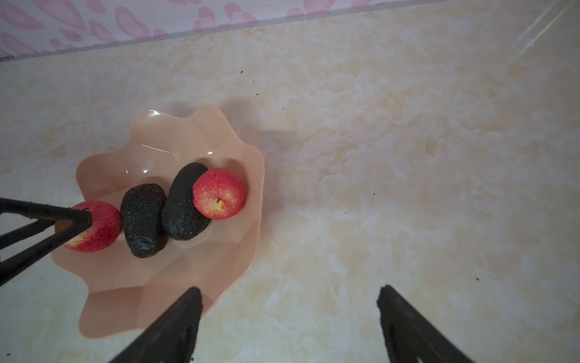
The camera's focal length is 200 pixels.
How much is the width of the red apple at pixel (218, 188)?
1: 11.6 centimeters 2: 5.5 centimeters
2
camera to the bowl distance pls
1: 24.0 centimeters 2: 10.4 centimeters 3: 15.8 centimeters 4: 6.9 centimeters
1
